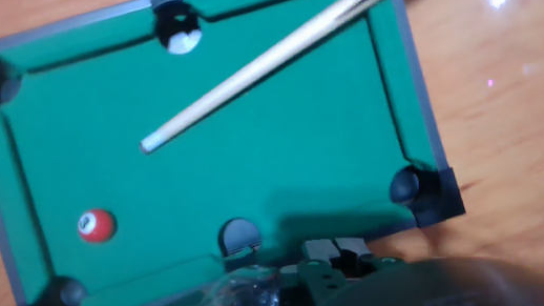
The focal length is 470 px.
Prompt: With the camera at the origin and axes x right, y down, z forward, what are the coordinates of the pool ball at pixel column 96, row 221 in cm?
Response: (-11.6, 5.6, 35.6)

